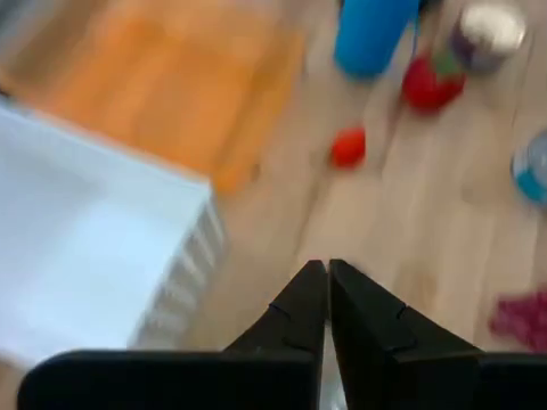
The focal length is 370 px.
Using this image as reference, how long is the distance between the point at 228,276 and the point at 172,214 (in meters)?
0.078

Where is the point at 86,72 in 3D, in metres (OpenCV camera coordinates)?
(-0.214, -0.152, 0.433)

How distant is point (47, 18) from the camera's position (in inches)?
15.60

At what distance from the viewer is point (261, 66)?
44.6 centimetres

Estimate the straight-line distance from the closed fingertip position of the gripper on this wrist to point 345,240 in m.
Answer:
0.268

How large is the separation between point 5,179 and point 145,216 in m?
0.144

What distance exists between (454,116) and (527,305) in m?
0.227

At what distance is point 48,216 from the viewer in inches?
14.29

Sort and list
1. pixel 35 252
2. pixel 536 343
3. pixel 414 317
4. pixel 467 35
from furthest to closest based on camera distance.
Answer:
pixel 467 35, pixel 35 252, pixel 536 343, pixel 414 317

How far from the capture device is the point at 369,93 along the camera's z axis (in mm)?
438

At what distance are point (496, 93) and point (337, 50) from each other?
0.680 feet

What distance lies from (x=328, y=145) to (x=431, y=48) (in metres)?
0.207

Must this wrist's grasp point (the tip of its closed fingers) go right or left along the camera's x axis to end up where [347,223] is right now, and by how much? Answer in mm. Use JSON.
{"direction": "right", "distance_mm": 60}

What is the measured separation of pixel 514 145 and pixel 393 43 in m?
0.188

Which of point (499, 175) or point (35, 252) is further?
point (499, 175)

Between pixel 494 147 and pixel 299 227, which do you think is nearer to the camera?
pixel 299 227

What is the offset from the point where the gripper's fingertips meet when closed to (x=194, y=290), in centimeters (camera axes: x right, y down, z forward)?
(-8.3, 5.3, 20.8)

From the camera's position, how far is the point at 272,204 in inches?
15.06

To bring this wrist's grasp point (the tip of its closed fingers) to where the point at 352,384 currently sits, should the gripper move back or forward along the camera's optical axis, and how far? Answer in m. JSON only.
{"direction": "back", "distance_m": 0.029}

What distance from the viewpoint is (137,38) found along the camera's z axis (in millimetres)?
455

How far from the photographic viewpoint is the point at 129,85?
429 mm

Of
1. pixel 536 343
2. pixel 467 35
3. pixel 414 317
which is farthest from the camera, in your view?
pixel 467 35

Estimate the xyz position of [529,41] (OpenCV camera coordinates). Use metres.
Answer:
(0.348, -0.223, 0.480)

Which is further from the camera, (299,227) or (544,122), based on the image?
(544,122)

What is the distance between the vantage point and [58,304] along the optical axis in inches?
13.14

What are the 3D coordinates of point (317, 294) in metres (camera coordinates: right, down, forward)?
(0.010, 0.020, 0.080)

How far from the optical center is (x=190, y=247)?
0.260 meters
